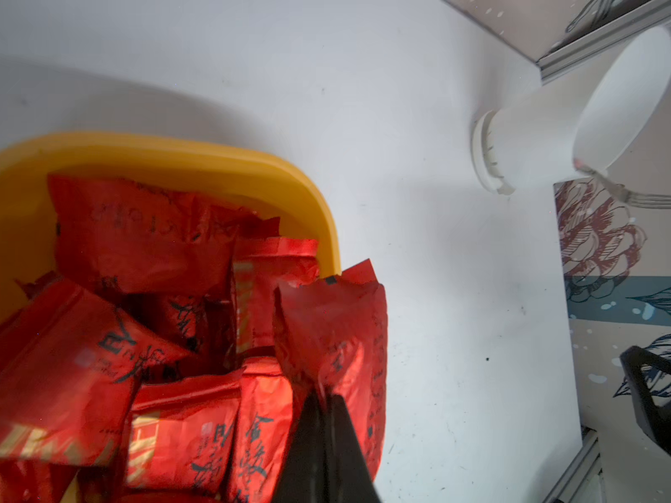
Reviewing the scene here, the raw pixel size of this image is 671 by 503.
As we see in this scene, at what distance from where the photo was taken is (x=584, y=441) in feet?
1.948

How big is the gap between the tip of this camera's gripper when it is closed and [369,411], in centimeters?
1.9

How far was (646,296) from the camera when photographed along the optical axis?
0.544 m

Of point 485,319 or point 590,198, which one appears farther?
point 590,198

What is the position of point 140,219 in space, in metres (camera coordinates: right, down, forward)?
(-0.087, -0.014, 0.123)

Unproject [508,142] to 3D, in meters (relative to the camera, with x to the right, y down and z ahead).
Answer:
(0.219, -0.130, 0.365)

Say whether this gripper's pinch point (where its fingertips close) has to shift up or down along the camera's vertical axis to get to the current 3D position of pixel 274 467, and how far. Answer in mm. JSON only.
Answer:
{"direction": "down", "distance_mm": 67}

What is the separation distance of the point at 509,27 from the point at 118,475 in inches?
29.25

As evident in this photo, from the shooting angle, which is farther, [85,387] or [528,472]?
[528,472]

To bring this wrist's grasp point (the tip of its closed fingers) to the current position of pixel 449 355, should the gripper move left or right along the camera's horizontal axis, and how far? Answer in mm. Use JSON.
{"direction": "right", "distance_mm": 139}

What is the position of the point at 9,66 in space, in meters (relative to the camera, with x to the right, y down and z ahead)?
(-0.173, -0.092, 0.141)

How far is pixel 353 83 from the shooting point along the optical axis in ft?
0.928

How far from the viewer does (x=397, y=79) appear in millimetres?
323

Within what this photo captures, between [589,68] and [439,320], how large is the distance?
0.975ft

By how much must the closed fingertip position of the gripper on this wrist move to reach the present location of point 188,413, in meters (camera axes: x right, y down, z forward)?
(-0.067, 0.023, 0.037)

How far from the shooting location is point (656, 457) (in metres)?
0.555

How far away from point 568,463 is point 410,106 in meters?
0.636

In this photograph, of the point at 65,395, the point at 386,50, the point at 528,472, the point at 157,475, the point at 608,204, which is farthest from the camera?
the point at 608,204

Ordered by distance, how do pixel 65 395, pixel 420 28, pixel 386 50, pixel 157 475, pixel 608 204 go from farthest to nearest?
pixel 608 204
pixel 420 28
pixel 386 50
pixel 157 475
pixel 65 395

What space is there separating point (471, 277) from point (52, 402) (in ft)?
1.309

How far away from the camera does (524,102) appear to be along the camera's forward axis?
35.7 cm

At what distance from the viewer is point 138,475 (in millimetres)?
121

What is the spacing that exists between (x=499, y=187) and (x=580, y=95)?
0.421ft

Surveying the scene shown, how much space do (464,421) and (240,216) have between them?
1.162ft

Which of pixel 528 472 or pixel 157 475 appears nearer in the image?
pixel 157 475

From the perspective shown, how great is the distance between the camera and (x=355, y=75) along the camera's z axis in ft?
0.937

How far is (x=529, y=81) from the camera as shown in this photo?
0.547 m
